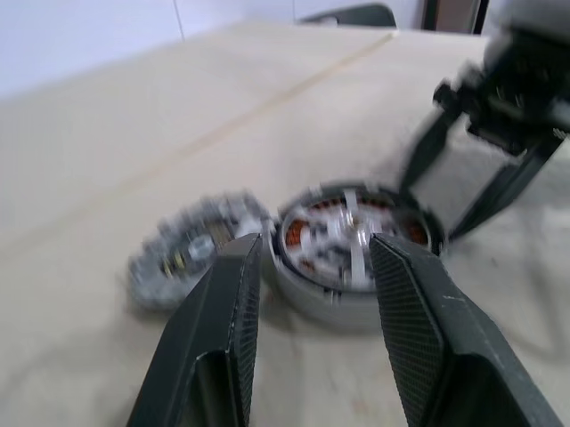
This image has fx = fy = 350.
Q1. If you stretched a string from the point at (50, 371) straight to the point at (385, 42), how long would it be? Report lengths in millimetres. Reply in plain English.
A1. They're about 612 mm apart.

Q2. Work out whether the point at (543, 219) or the point at (452, 311) is the more distant one. Reply in plain English.
A2. The point at (543, 219), it's more distant.

Q3. depth from camera for the point at (179, 225)
Report lengths in millimetres. Reply in plain English.
A3. The depth is 207 mm.

Q4. Less than 300 mm from the camera: is that where the point at (50, 371) is?
A4. Yes.

Q5. Seen from the camera, which is farther off, the point at (385, 42) or the point at (432, 231)? Reply in plain English.
A5. The point at (385, 42) lies farther out.

Q6. Does the point at (101, 391) lie beyond 200 mm of the camera?
A6. No.

